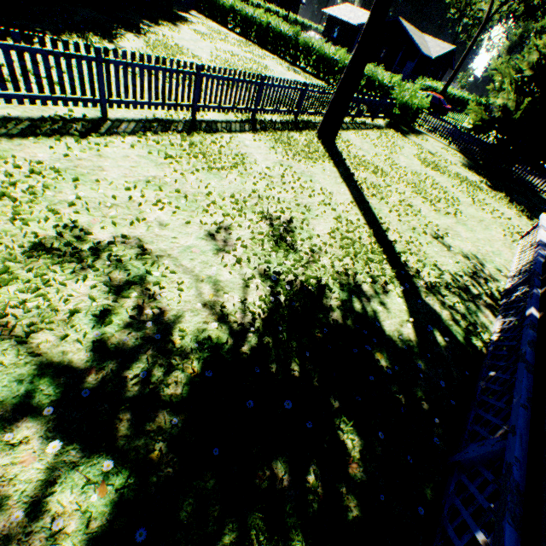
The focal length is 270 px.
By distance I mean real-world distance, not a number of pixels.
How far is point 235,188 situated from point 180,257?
263 cm

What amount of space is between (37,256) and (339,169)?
843cm

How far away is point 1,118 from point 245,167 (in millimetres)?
4900

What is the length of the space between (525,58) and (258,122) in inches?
645

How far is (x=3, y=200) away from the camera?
13.0 feet

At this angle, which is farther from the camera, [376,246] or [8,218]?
[376,246]

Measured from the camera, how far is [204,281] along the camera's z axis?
4.11 metres

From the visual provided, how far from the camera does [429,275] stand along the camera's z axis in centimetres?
612

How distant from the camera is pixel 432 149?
647 inches

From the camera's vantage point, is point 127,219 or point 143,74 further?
point 143,74

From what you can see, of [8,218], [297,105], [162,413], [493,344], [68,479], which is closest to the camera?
[68,479]

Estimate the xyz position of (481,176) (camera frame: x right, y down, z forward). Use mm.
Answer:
(11909, -5528, 15586)

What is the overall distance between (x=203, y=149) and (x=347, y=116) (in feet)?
34.6

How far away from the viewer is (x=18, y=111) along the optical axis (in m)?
5.67

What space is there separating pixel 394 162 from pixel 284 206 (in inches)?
318

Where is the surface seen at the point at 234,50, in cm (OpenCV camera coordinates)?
(-267, -1529, 1878)

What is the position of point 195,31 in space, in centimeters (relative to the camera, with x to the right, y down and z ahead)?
(-540, -1690, 1908)

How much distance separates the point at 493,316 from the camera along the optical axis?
591 centimetres

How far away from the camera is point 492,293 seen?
6602 millimetres

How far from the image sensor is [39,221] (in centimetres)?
388

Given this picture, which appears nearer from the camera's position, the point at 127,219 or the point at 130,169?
the point at 127,219

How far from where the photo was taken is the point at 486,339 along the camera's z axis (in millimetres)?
5234

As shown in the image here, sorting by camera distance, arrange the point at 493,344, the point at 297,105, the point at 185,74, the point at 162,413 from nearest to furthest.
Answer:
the point at 162,413 < the point at 493,344 < the point at 185,74 < the point at 297,105
